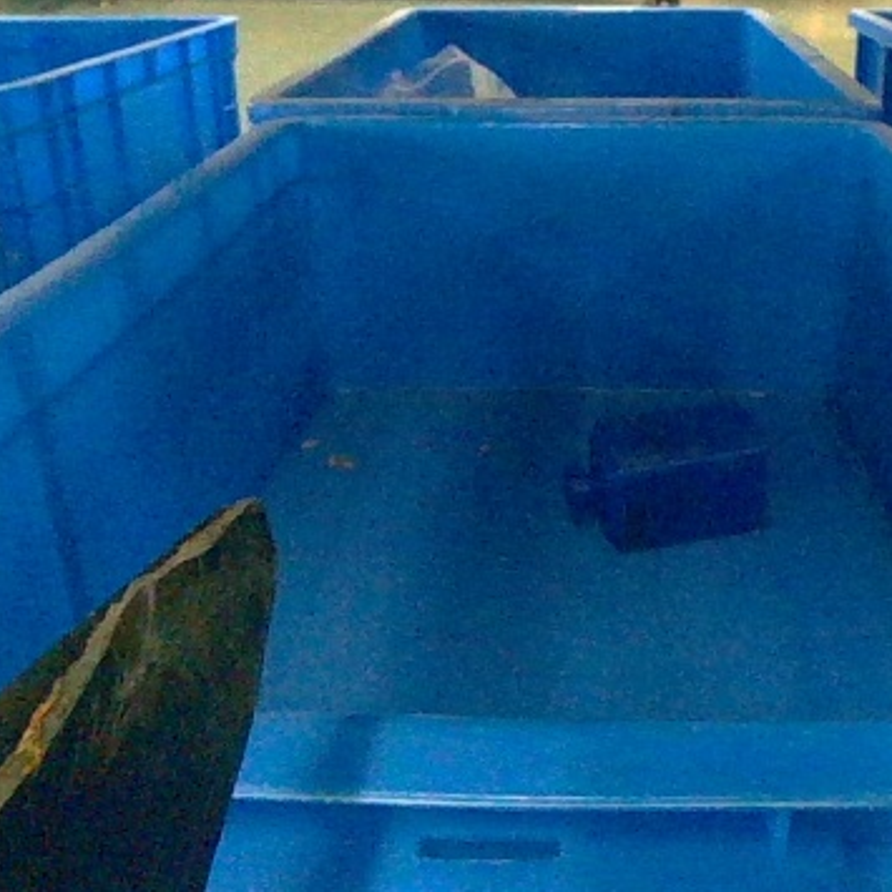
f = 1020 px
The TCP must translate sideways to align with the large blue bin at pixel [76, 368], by 166 millimeters left.
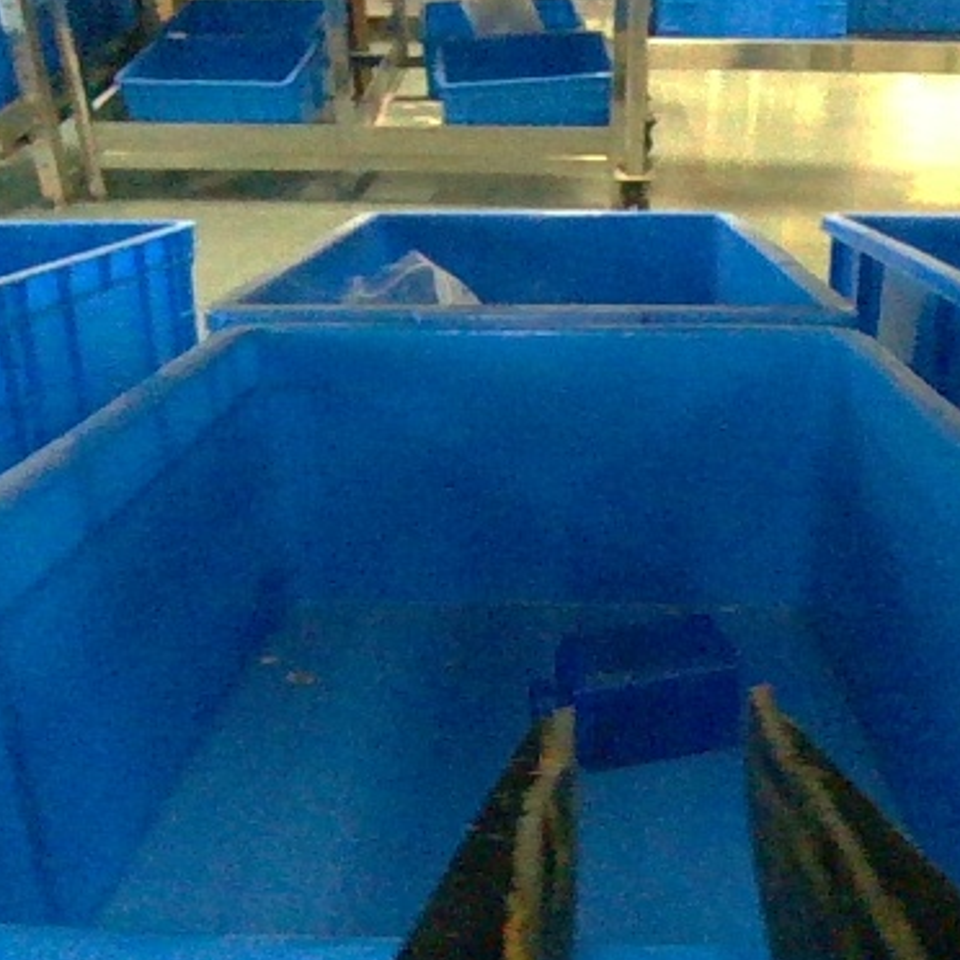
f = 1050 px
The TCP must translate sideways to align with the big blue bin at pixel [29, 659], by 165 millimeters left.
